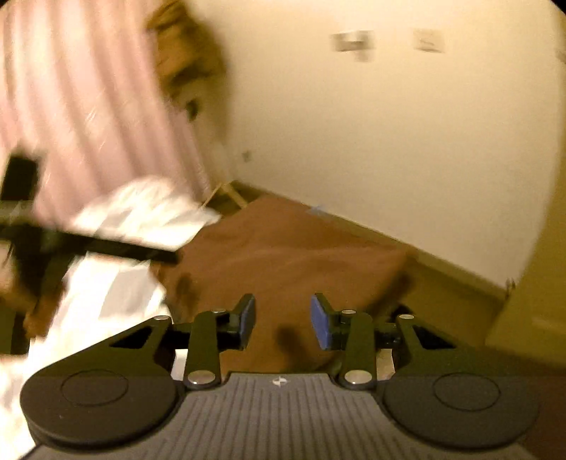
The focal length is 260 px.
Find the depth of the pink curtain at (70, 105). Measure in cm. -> 115.9 cm.
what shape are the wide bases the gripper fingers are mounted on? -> They are broad and flat with rounded outer ends.
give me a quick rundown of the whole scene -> A black two-finger gripper is in front of a large piece of brown fabric in a room with a plain pale wall. On the left there's a white rumpled surface, a light pink curtain, and part of another black device that looks to be held by a hand. The background is blurry.
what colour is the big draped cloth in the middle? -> Brown
